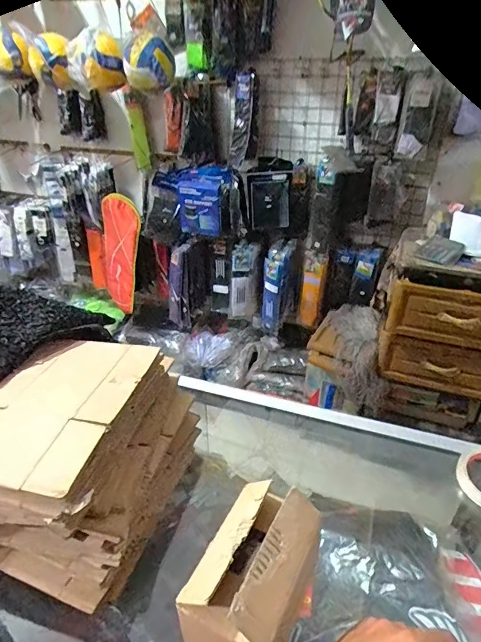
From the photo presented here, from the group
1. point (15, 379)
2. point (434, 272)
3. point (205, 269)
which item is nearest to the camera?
point (15, 379)

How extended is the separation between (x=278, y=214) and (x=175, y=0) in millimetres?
938

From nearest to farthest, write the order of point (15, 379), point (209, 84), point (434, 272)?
point (15, 379)
point (434, 272)
point (209, 84)

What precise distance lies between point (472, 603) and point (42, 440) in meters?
0.53

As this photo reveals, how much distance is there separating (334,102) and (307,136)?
15.8 cm

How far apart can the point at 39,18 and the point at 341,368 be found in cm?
213.2

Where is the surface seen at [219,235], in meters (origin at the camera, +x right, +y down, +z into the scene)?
(-0.095, -0.390, 1.846)

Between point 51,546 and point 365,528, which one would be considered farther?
point 365,528

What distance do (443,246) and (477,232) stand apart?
158 mm

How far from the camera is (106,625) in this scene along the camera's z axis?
50.2 cm

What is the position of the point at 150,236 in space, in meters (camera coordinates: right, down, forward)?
(-0.412, -0.388, 1.859)

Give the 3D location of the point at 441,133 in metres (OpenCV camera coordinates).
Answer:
(0.707, -0.659, 1.426)

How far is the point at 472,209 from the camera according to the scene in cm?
145.8

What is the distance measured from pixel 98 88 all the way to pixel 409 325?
1.65 m

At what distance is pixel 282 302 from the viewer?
1.88m

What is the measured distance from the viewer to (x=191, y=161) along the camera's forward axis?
1.77 metres

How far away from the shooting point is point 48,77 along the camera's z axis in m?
1.77

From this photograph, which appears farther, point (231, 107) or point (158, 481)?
point (231, 107)

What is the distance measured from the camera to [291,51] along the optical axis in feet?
4.94

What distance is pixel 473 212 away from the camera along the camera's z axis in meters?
1.46

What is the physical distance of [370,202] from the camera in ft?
5.27

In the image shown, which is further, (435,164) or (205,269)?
(205,269)

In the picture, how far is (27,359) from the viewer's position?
495 millimetres
